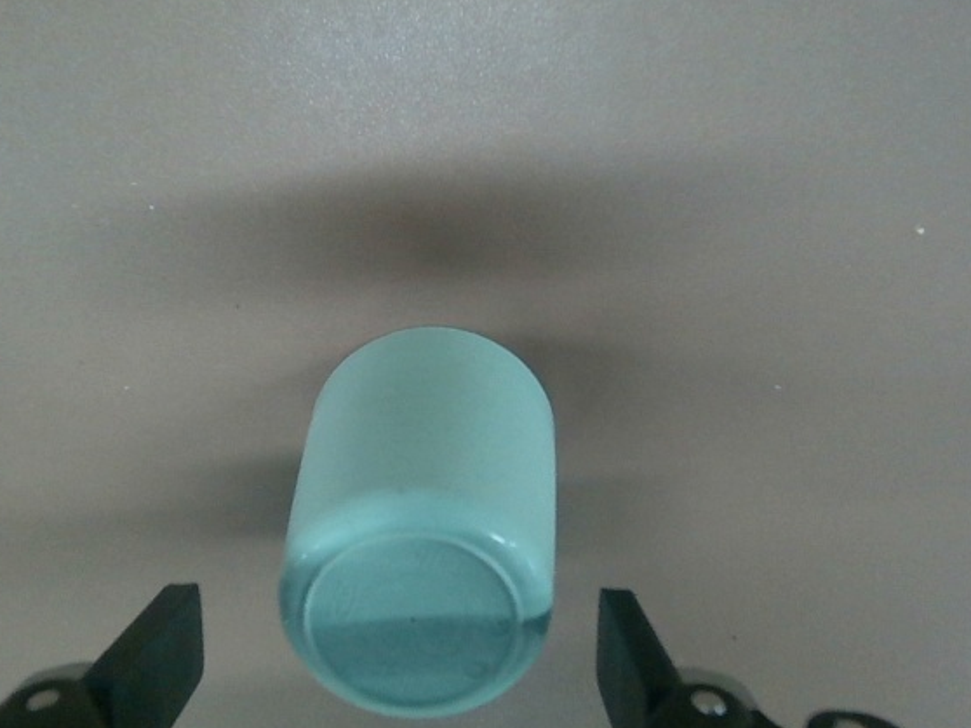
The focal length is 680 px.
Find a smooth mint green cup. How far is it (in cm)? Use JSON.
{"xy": [418, 573], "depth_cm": 13.0}
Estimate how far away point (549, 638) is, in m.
0.237
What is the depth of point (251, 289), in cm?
19.7
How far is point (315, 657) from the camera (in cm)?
13.8
